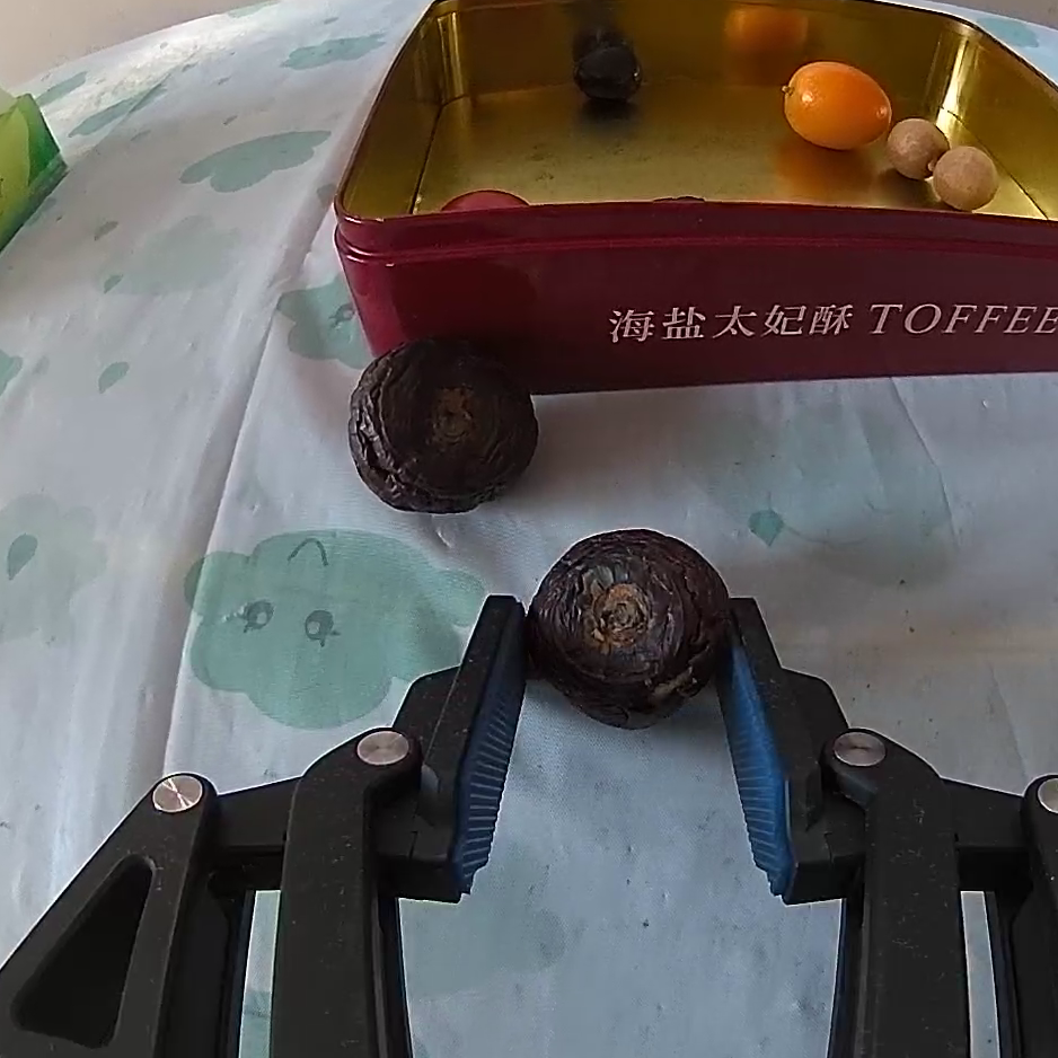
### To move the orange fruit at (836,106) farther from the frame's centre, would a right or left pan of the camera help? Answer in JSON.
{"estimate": "left"}

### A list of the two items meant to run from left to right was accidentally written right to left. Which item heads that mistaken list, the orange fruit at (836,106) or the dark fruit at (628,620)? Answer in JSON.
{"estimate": "the orange fruit"}

